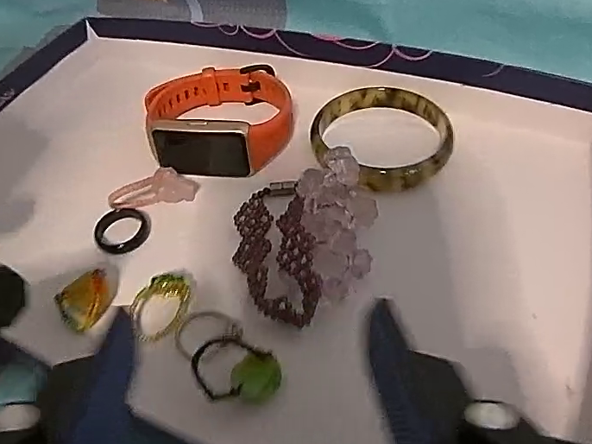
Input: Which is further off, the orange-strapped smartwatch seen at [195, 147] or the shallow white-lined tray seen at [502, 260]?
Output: The orange-strapped smartwatch is the farther one.
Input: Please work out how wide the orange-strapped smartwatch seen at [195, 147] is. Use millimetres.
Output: Approximately 61 millimeters.
